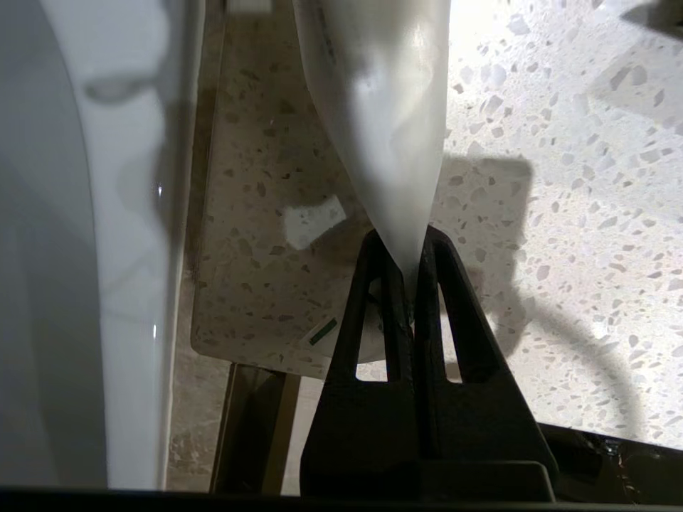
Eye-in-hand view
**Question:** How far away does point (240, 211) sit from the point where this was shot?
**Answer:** 13.8 cm

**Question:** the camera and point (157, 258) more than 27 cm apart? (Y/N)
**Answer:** Y

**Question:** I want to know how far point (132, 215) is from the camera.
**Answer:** 39.9 cm

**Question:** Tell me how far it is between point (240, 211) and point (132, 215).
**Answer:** 29.9 cm

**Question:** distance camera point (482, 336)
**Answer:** 9.3 cm

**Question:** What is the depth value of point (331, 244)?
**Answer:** 14.2 cm

